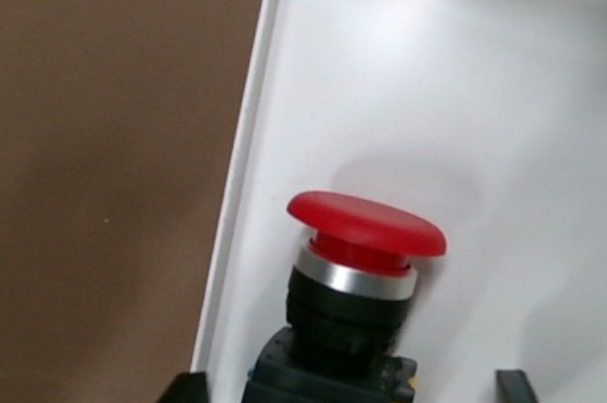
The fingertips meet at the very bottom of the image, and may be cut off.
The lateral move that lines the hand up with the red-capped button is 5 mm to the right.
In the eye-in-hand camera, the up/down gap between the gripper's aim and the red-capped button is 47 mm up.
